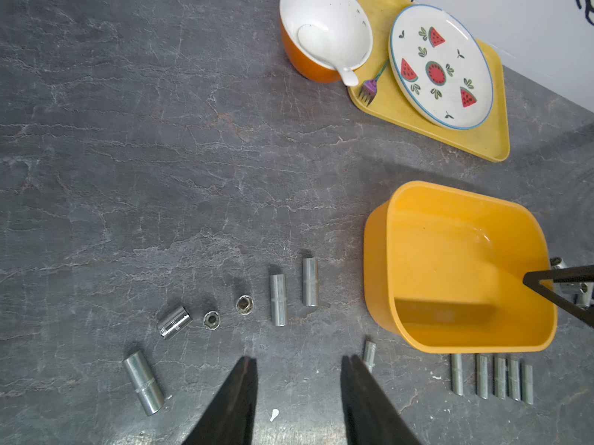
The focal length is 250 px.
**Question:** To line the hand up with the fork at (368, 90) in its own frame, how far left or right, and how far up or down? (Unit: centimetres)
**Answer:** Right: 9.9 centimetres / up: 8.9 centimetres.

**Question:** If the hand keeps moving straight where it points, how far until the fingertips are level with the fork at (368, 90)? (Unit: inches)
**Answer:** 13.0 inches.

